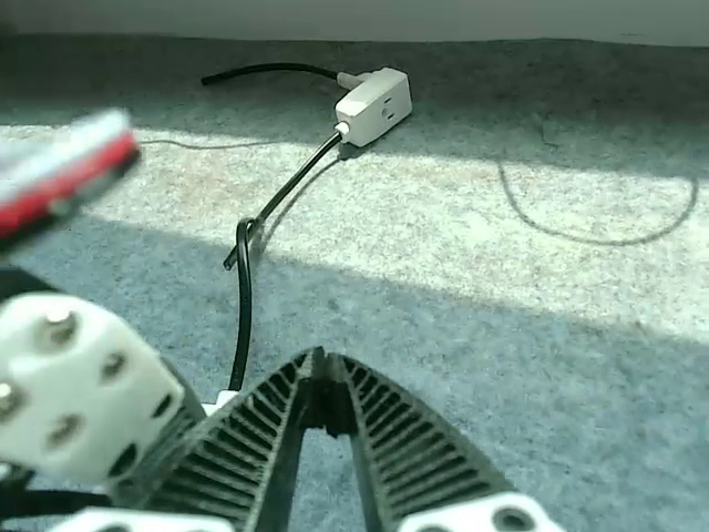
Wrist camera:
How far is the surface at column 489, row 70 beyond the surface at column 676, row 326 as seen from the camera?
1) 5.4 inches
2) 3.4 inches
1) 5.4 inches
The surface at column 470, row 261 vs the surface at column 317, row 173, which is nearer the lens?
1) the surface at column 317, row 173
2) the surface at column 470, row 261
2) the surface at column 470, row 261
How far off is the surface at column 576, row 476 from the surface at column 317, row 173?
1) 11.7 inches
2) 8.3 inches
2) 8.3 inches
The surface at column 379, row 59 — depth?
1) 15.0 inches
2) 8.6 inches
1) 15.0 inches
